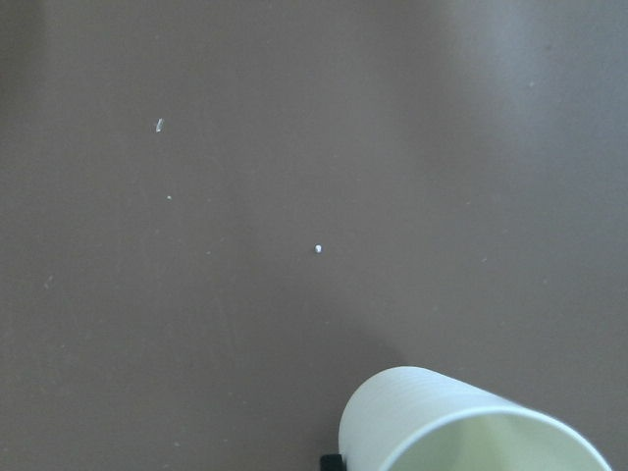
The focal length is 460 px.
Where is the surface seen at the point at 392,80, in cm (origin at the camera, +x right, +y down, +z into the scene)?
(4.1, -8.3, 23.9)

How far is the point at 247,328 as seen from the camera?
219 millimetres

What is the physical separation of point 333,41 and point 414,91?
0.165 feet

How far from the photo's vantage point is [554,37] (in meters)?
0.248

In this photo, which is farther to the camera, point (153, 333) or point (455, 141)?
point (455, 141)

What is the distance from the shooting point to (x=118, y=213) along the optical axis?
0.733ft

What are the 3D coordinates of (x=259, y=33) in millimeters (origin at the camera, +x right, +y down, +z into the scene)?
(-29, -107, 239)

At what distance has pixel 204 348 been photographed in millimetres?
217

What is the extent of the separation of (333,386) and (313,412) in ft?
0.050

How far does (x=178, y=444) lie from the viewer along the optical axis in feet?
0.692

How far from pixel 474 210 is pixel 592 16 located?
0.432 feet

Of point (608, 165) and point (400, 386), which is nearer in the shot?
point (400, 386)

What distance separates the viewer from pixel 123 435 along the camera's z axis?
0.689 feet

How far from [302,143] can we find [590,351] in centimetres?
17.7

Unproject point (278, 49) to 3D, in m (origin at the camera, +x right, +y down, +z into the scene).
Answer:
(-0.019, -0.099, 0.239)

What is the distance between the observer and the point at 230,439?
212 millimetres

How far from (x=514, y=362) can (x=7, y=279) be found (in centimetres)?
24.8

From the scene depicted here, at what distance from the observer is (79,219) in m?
0.222

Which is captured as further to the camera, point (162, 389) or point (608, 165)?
point (608, 165)

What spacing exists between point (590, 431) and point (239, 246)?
0.634 feet

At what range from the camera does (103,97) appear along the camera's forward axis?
23.0 centimetres
